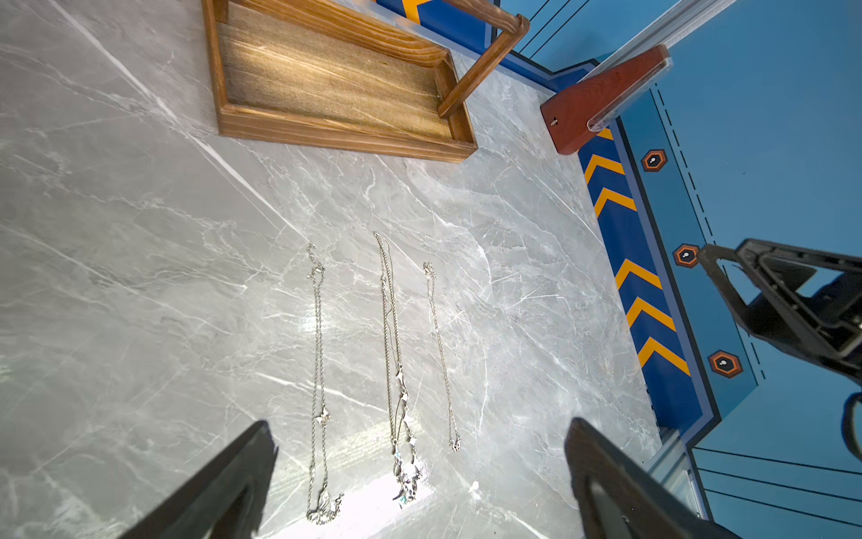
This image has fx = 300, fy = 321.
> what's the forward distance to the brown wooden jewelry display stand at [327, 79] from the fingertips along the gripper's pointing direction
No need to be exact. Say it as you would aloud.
thirty-four centimetres
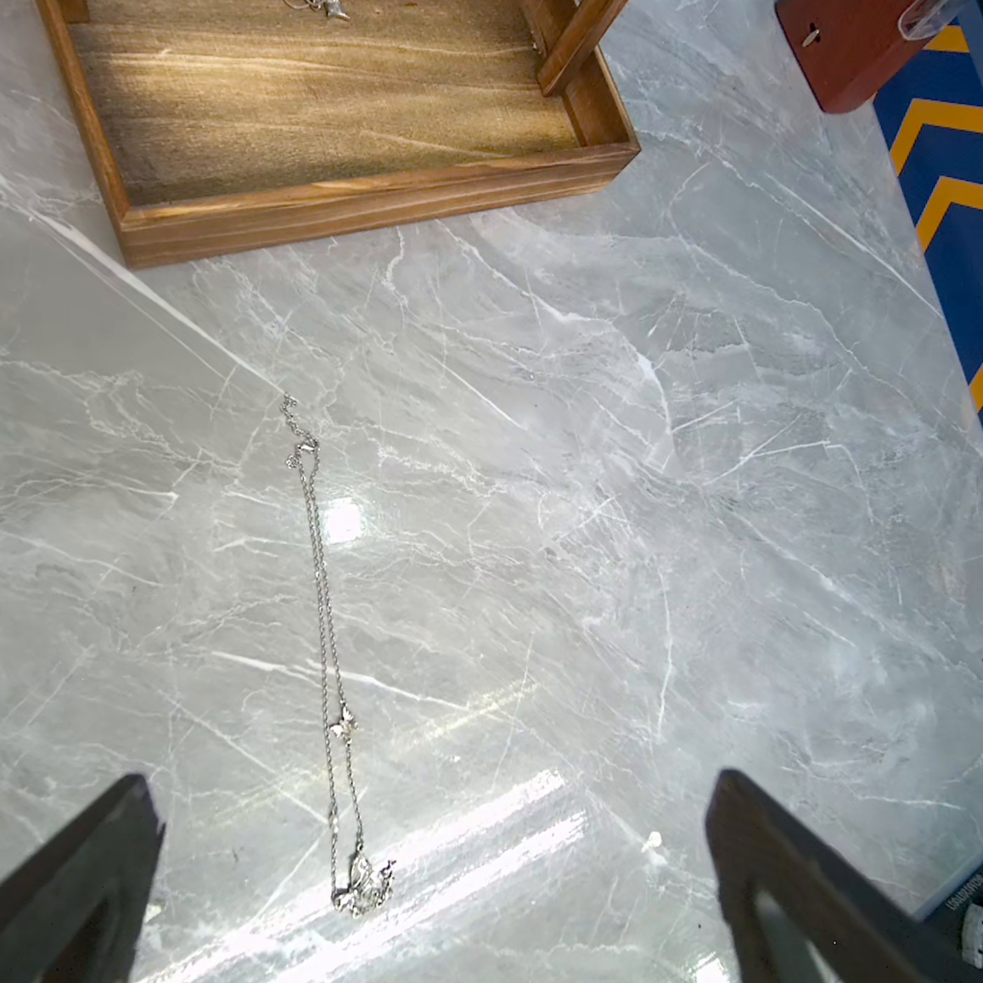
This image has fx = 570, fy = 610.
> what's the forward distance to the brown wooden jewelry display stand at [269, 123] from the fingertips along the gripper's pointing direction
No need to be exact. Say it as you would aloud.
twenty-eight centimetres
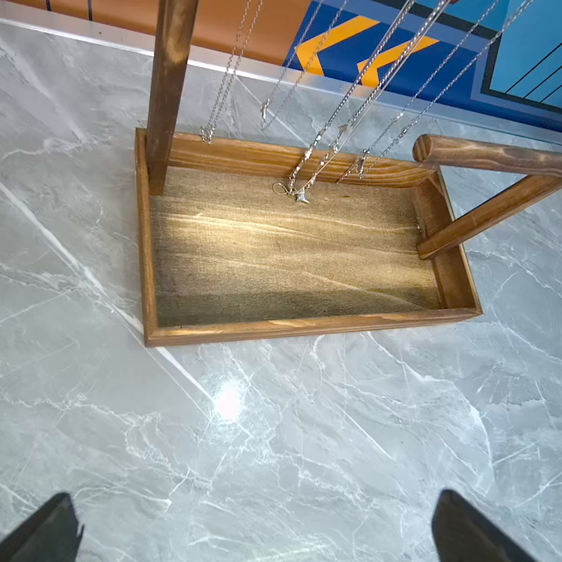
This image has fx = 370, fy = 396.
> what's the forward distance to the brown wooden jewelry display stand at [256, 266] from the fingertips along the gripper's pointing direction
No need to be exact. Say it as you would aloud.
twenty-three centimetres
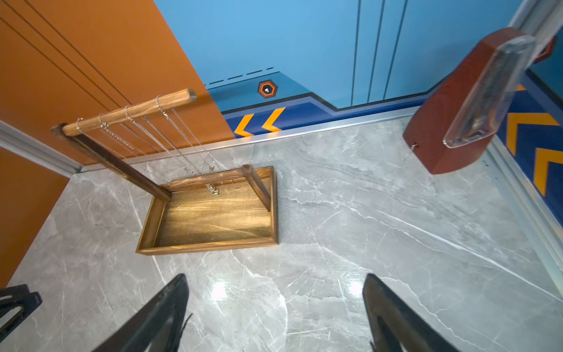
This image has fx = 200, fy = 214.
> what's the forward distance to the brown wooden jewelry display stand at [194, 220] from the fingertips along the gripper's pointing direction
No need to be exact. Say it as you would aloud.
thirty centimetres
